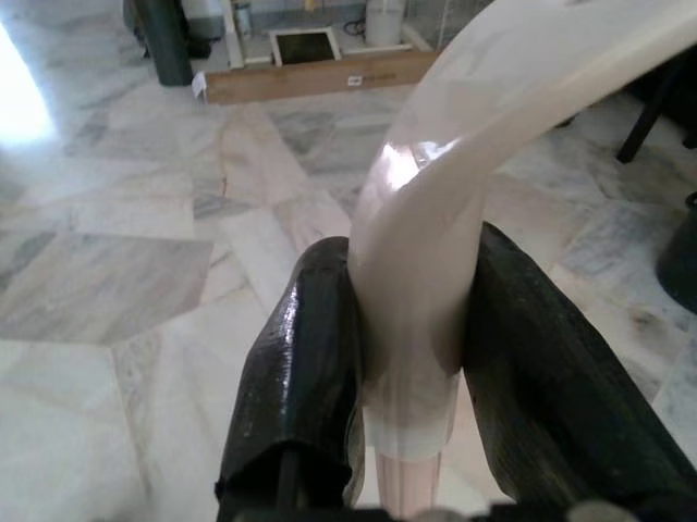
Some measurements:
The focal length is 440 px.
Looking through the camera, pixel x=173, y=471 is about 75 centimeters away.
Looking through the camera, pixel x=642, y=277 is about 105 centimeters away.
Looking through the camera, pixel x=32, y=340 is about 91 centimeters away.
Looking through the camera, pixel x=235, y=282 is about 101 centimeters away.
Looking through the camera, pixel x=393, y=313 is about 7 centimeters away.
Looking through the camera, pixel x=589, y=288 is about 102 centimeters away.
